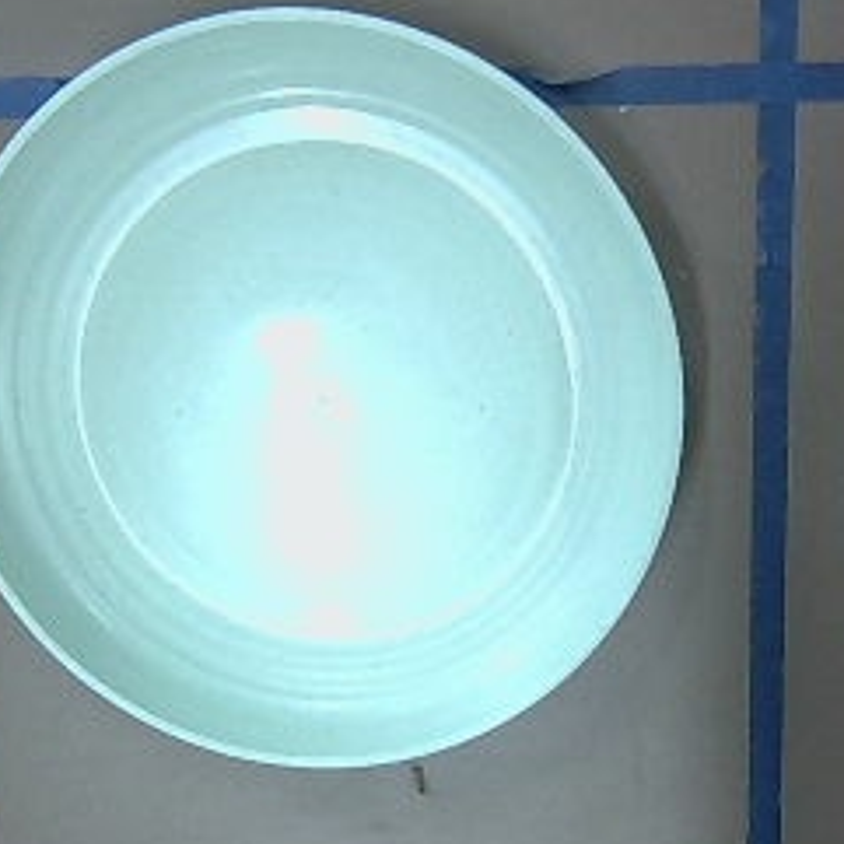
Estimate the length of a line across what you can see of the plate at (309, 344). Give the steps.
True size ≈ 19.7 cm
Edges: (308, 8), (308, 765)
Size in pixels = 765 - 8 = 757 px
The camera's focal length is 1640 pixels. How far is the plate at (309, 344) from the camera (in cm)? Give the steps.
Depth = focal length * true size / size in pixels = 1640 * 19.7 / 757 = 42.7 cm
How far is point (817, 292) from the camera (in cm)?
44.0
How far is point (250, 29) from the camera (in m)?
0.40
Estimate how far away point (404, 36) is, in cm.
40.2
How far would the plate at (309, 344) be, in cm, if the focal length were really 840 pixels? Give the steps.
Depth = focal length * true size / size in pixels = 840 * 19.7 / 757 = 21.9 cm
